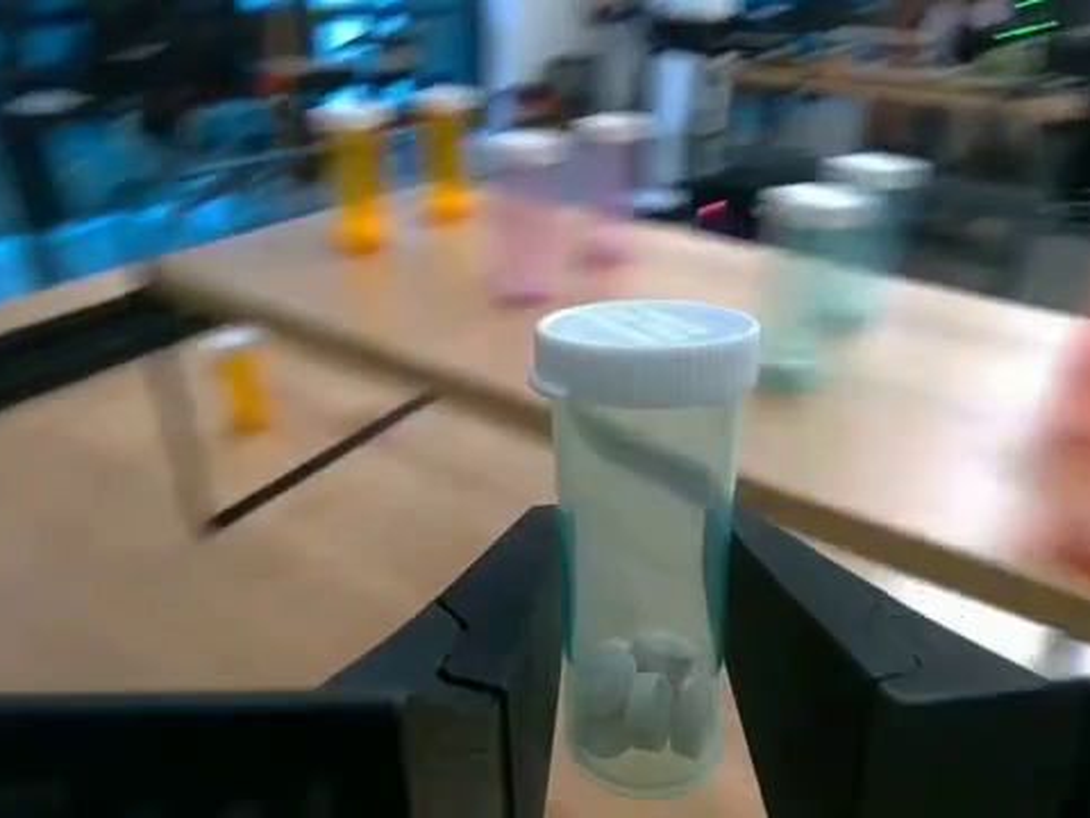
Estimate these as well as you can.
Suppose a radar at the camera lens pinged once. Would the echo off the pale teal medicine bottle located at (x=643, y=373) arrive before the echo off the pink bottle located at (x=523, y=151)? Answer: yes
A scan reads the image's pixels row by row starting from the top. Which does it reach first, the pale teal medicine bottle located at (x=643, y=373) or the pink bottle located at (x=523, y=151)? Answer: the pink bottle
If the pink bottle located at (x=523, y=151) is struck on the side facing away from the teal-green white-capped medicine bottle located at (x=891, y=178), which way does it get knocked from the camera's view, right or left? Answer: right
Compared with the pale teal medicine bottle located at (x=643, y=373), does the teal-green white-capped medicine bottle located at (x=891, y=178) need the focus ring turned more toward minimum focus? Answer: no
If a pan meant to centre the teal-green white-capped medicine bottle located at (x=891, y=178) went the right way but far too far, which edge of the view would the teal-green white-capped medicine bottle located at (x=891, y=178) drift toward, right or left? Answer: left
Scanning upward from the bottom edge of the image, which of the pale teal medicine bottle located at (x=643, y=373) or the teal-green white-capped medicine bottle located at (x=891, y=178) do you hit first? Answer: the pale teal medicine bottle
